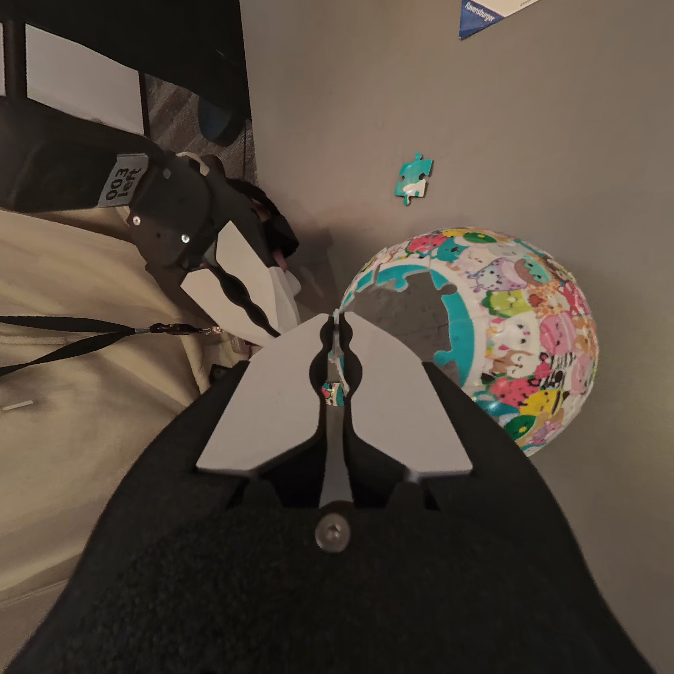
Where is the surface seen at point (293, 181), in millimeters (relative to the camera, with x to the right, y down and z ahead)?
(-50, -180, 326)

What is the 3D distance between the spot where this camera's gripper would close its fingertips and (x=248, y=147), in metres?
1.643

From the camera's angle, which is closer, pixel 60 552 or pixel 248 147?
pixel 60 552

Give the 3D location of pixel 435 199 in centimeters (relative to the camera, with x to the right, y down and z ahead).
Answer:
(8.0, -11.1, 23.0)

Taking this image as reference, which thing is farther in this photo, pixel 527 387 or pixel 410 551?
pixel 527 387

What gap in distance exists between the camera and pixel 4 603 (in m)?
0.247

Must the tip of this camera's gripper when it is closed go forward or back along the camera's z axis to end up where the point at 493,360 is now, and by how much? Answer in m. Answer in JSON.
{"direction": "back", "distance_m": 0.044}

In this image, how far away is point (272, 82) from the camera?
335mm

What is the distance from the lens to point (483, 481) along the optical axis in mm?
61

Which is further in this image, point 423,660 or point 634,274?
point 634,274

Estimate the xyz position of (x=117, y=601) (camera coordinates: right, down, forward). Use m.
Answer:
(-0.032, 0.039, 0.041)

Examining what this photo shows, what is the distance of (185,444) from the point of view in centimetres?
6.8

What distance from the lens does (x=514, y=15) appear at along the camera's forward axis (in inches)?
7.44

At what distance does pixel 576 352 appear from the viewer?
0.332 feet

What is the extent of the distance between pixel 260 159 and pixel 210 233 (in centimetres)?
22.4

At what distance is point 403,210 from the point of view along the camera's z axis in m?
0.247

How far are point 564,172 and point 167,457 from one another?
0.253 metres

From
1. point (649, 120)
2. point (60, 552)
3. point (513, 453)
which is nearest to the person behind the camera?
point (513, 453)

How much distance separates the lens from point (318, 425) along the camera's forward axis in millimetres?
73

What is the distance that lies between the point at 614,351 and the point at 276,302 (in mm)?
210

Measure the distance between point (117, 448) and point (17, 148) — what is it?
1.033 feet

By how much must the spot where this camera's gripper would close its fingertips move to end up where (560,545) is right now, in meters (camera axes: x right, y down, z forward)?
(0.041, 0.047, -0.092)

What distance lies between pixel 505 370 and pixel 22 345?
0.433 metres

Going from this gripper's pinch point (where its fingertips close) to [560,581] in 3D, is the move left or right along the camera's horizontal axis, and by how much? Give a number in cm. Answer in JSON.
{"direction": "right", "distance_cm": 3.8}

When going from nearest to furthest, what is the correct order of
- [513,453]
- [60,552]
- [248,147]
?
[513,453] < [60,552] < [248,147]

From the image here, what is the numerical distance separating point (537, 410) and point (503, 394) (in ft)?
0.048

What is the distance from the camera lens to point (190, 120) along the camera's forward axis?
175.5cm
